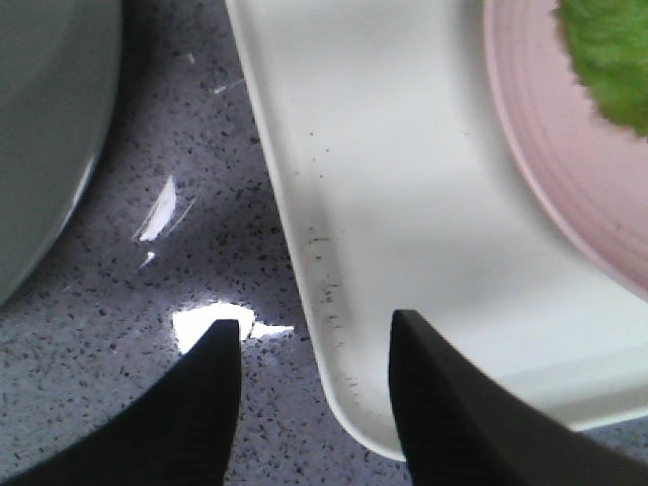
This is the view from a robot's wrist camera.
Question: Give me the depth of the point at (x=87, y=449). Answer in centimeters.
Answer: 6.4

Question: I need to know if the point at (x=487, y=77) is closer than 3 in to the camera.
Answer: no

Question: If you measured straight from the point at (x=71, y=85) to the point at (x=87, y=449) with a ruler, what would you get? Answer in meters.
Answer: 0.132

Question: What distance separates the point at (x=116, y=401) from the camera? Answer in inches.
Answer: 7.4

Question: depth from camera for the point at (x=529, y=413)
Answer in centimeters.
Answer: 7.8

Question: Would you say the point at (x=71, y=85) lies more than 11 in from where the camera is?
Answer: no

